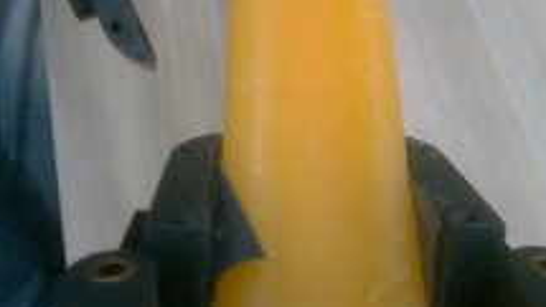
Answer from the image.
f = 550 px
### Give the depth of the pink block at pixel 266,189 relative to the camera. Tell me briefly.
I don't see any pink block in this image.

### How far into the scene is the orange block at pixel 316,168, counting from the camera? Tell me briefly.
Depth: 0.08 m.

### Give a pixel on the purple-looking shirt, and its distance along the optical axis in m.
This photo doesn't show any purple-looking shirt.

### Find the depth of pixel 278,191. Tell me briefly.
I'd say 0.08 m.

